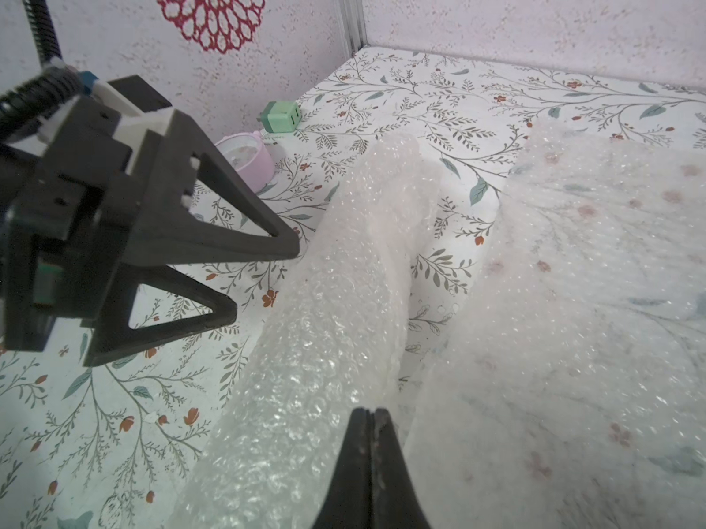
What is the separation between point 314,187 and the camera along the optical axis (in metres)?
0.366

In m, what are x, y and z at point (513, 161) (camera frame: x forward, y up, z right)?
(0.316, 0.107, 0.179)

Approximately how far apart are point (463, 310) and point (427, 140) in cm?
22.3

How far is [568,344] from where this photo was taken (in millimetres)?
207

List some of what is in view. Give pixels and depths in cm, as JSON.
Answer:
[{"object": "green plug", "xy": [280, 117], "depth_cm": 42.9}]

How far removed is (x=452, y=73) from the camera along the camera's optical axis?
44.0 cm

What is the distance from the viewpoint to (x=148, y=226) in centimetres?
10.5

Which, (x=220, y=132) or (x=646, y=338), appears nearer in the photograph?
(x=646, y=338)

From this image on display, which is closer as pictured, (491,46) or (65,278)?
(65,278)

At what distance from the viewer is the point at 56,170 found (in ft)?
0.339

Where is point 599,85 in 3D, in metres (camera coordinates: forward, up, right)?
(0.355, 0.214, 0.316)

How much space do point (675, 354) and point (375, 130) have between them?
0.366 m

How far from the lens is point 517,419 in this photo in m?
0.191

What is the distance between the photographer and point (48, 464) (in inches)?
9.85

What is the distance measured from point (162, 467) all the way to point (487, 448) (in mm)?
232

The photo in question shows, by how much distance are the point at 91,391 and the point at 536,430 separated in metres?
0.362

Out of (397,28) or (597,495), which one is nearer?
(597,495)

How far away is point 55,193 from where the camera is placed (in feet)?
0.329
